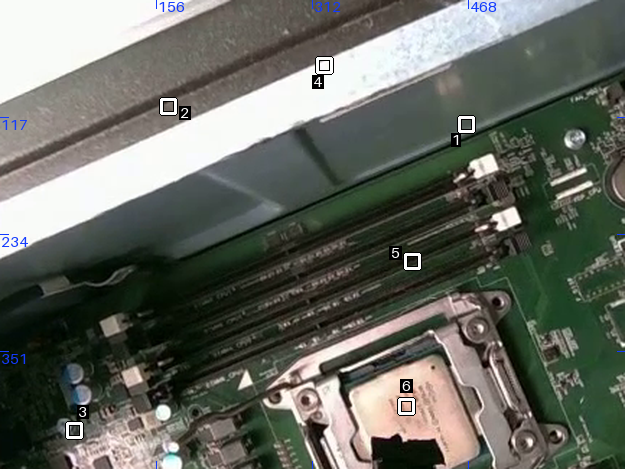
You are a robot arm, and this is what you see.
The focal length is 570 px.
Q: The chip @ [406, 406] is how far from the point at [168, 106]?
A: 0.164 meters.
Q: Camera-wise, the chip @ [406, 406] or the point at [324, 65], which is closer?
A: The point at [324, 65].
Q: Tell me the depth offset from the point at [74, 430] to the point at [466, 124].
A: -0.034 meters.
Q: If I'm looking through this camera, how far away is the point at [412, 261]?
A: 0.217 meters.
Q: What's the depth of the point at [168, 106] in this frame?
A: 0.078 meters.
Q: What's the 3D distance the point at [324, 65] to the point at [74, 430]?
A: 0.212 meters.
